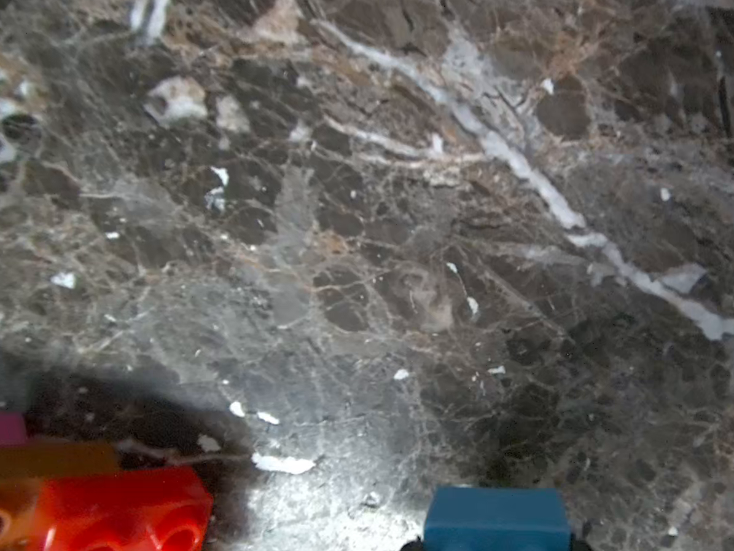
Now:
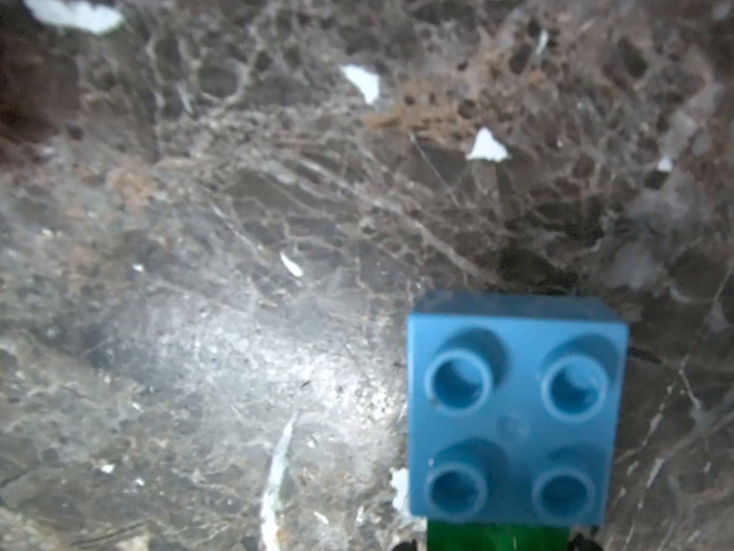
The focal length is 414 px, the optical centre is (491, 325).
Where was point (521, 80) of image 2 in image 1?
[574, 486]
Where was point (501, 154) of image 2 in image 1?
hidden
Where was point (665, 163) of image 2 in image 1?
[673, 530]
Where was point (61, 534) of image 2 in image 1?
out of view
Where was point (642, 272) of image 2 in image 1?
out of view
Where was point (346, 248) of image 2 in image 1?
out of view
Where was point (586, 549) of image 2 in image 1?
on the gripper
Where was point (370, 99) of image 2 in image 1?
hidden
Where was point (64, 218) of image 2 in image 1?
out of view
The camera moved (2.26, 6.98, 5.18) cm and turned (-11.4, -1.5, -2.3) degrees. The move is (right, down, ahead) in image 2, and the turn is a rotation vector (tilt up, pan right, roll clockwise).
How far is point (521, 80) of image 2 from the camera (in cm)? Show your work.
Same point in image 1: (574, 486)
Lens distortion: small, but non-square pixels can throw off triangulation
Depth ≈ 8.6 cm
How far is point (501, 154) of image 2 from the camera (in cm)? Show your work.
Same point in image 1: hidden, so can't triangulate
Depth ≈ 9.0 cm
